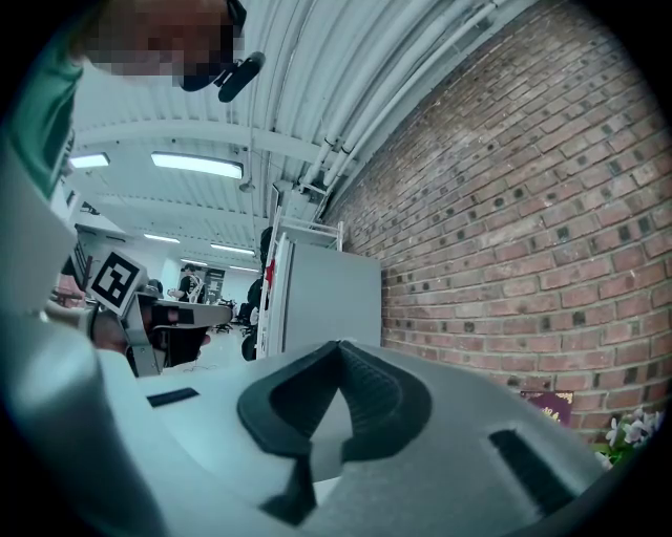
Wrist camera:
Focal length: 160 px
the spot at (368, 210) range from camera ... 1244mm.
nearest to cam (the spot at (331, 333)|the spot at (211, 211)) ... The spot at (331, 333).
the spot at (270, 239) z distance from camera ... 1242mm.
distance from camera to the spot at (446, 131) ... 589mm.
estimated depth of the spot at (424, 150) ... 738mm.
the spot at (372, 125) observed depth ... 955mm.
